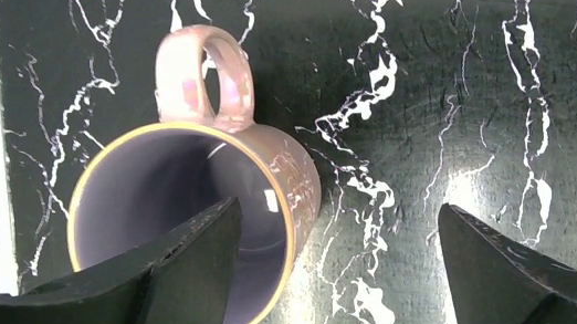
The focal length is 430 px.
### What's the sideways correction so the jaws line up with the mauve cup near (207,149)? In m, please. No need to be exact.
Left by 0.09 m.

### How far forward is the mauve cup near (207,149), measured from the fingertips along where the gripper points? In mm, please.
95 mm.

